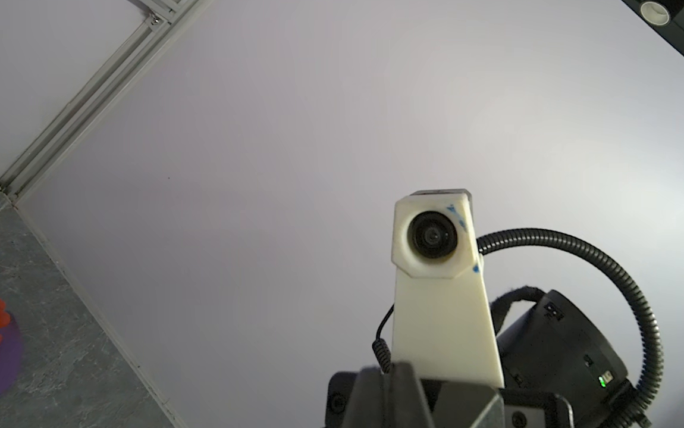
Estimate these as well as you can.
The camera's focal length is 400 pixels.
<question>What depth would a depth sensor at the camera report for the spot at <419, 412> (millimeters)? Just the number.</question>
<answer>80</answer>
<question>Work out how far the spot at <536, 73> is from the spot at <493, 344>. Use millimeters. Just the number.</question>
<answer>566</answer>
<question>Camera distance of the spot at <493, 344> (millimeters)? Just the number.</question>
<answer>168</answer>
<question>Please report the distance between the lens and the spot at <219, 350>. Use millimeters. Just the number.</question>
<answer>691</answer>
